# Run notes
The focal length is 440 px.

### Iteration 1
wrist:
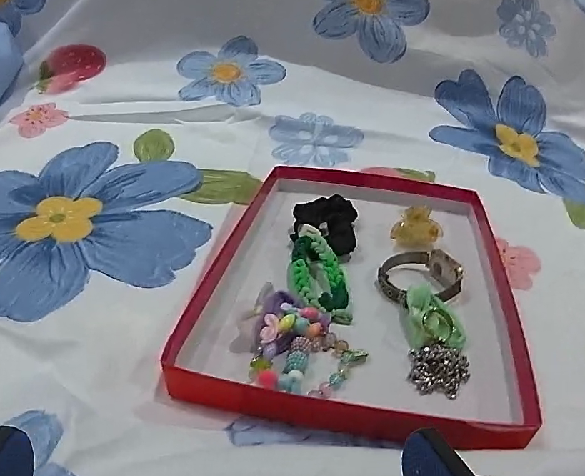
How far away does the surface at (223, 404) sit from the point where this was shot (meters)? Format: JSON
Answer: {"estimate_m": 0.223}
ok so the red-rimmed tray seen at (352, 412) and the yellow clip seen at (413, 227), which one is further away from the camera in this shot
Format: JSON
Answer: {"estimate": "yellow clip"}

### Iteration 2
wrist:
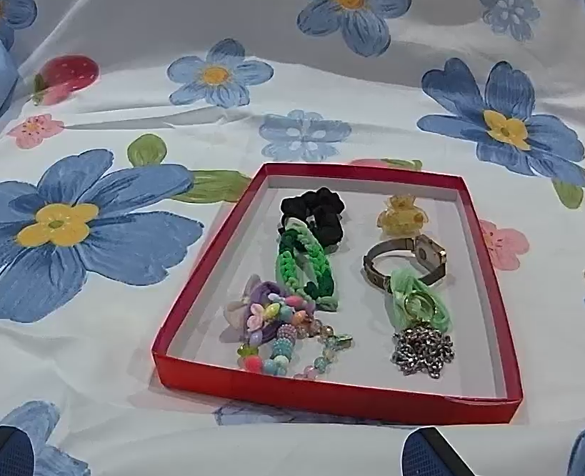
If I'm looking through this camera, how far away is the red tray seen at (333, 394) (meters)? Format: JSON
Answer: {"estimate_m": 0.218}
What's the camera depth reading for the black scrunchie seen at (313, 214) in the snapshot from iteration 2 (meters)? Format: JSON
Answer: {"estimate_m": 0.404}
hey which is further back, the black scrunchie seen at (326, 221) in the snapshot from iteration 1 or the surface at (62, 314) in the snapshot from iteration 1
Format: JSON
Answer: {"estimate": "black scrunchie seen at (326, 221) in the snapshot from iteration 1"}
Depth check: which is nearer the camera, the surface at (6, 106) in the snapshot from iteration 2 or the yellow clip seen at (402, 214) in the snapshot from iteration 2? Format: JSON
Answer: {"estimate": "yellow clip seen at (402, 214) in the snapshot from iteration 2"}
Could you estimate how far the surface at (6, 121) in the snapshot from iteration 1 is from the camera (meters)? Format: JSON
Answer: {"estimate_m": 0.504}
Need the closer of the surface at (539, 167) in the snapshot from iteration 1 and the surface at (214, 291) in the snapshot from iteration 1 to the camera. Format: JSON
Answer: {"estimate": "surface at (214, 291) in the snapshot from iteration 1"}
